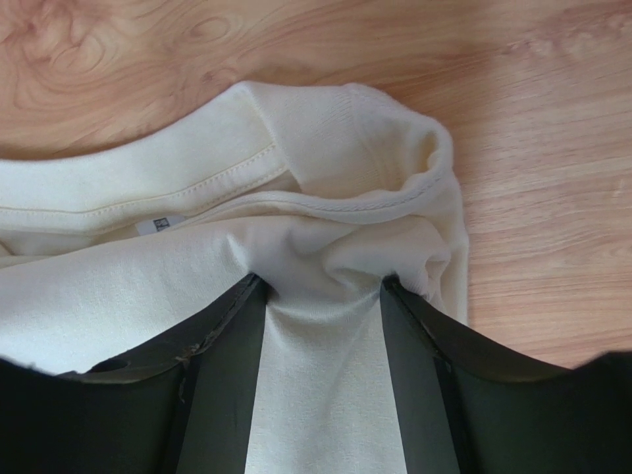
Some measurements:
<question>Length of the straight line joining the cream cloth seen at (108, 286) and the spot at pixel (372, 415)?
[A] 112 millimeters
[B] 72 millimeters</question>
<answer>A</answer>
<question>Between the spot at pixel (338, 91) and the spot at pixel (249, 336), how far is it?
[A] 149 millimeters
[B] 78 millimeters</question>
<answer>B</answer>
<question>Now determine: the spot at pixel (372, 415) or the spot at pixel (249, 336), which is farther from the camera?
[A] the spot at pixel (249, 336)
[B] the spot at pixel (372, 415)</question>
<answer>B</answer>
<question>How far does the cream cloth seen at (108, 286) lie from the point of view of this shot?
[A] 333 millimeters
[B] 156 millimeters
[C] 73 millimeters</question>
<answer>B</answer>
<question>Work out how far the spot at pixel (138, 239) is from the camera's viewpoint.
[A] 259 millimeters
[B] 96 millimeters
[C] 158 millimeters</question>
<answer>C</answer>
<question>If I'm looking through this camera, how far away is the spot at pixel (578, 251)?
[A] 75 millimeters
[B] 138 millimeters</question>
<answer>B</answer>
